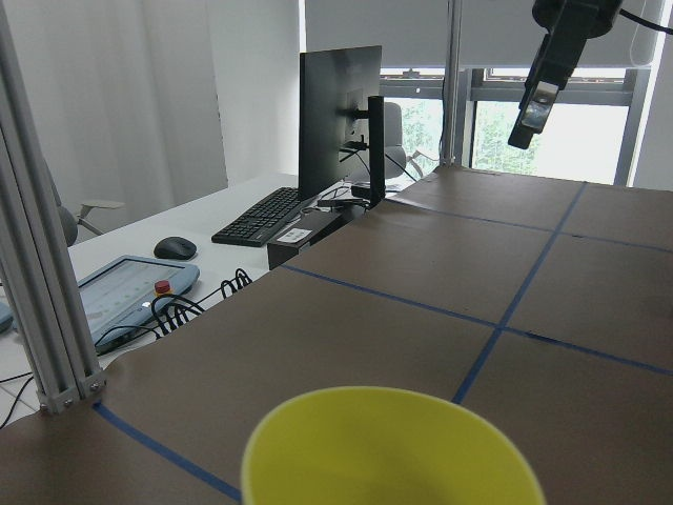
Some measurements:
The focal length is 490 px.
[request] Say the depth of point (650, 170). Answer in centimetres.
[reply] 193 cm
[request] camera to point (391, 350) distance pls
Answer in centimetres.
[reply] 64 cm
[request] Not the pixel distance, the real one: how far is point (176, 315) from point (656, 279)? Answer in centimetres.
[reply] 78 cm
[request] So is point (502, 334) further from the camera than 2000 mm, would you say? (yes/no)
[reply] No
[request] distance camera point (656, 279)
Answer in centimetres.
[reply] 80 cm
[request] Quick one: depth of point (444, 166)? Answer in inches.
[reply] 55 in
